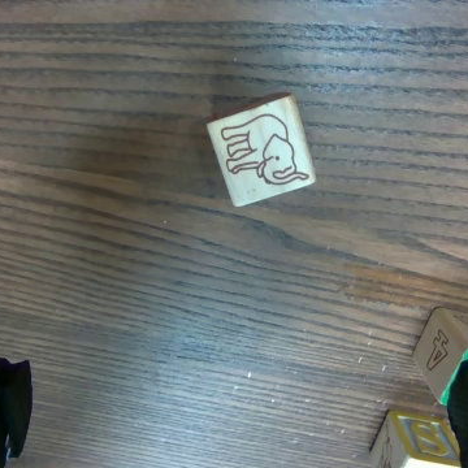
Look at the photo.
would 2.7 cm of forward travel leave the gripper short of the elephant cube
yes

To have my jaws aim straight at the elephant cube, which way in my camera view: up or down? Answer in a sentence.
It has to go up to point at the elephant cube.

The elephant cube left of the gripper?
no

